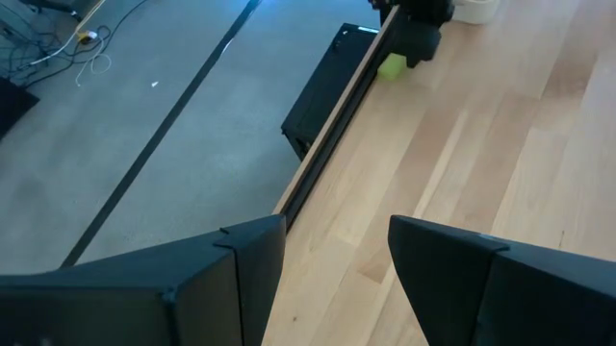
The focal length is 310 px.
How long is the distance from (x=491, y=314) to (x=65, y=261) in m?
2.029

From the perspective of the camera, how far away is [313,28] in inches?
72.84

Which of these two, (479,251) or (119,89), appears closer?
(479,251)

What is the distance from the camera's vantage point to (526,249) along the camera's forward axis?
6.5cm

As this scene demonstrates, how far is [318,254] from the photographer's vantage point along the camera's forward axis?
45.7 centimetres

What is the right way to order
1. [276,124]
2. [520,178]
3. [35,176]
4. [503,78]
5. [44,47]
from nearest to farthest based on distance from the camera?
1. [520,178]
2. [503,78]
3. [276,124]
4. [35,176]
5. [44,47]

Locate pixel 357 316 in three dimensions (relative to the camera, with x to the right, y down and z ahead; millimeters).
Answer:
(62, 187, 413)

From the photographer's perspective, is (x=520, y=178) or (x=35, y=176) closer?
(x=520, y=178)

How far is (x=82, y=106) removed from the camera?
6.774ft

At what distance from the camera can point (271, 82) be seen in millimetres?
1740

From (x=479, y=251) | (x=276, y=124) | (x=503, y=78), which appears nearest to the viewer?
(x=479, y=251)

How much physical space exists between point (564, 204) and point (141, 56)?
8.155 feet

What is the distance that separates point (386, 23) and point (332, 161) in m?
0.239

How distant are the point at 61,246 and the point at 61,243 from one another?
17 mm

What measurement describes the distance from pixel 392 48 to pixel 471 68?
14.2 centimetres

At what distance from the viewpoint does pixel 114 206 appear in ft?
5.392

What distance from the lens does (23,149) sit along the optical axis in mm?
2018

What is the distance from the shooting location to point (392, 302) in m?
0.406

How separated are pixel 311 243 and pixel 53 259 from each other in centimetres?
180.3

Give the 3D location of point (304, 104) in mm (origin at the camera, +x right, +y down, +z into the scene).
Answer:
(-20, -233, 1016)

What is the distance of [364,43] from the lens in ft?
3.434

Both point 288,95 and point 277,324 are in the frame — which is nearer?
point 277,324

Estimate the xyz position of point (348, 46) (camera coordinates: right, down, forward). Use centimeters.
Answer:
(13.0, -44.2, 106.2)
